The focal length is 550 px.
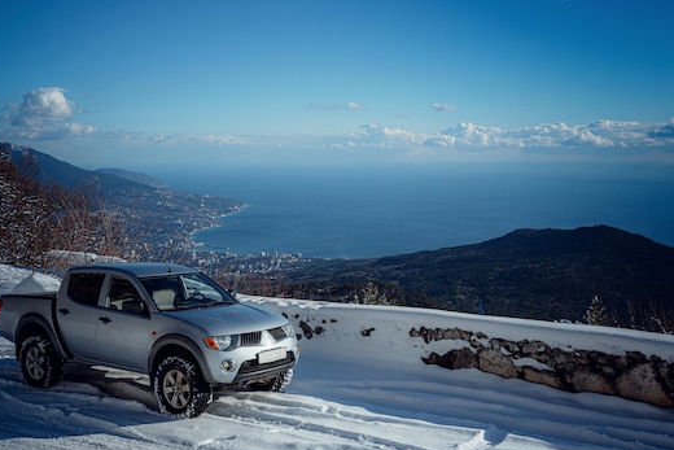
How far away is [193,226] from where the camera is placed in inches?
2593

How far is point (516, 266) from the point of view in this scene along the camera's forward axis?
2069 inches

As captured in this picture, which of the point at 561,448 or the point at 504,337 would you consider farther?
the point at 504,337

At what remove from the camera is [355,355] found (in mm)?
7994

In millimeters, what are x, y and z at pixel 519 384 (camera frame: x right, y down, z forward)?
(2200, 1926, 6679)

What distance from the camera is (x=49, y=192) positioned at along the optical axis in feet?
122

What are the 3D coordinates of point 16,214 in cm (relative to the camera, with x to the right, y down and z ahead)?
(-1670, -54, 2853)

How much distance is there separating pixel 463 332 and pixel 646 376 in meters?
2.09

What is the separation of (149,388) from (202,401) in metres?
1.47

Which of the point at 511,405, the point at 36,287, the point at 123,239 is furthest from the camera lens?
the point at 123,239

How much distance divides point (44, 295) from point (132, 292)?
1666mm

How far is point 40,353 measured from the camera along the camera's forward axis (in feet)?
22.9

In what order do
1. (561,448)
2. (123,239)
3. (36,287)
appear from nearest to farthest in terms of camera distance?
(561,448) < (36,287) < (123,239)

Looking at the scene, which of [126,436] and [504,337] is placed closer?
[126,436]

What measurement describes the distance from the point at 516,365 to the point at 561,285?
4212 centimetres

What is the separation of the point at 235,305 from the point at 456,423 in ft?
9.65

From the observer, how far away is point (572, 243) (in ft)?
186

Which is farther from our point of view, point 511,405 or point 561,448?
point 511,405

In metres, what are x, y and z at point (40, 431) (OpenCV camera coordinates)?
(-2.99, 2.08, 5.57)

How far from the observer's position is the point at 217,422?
5.83 metres

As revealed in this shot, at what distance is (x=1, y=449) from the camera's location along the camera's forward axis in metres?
5.13

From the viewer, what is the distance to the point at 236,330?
233 inches

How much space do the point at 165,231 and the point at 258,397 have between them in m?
36.6
